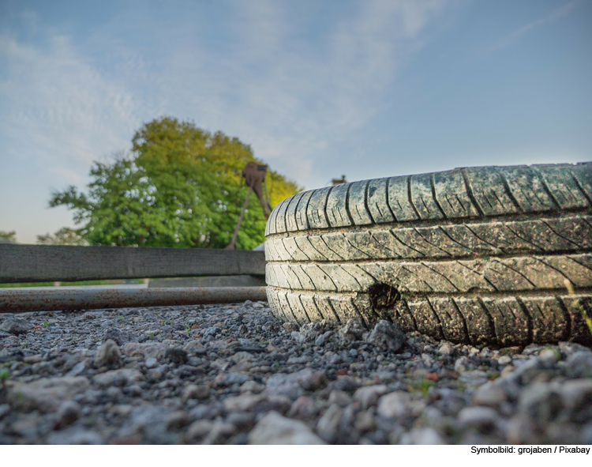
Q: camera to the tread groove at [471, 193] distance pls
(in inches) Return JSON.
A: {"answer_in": 16}
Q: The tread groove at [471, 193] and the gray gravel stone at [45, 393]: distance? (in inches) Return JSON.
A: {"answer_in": 15}
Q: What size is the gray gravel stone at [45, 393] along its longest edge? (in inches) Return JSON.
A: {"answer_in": 2}
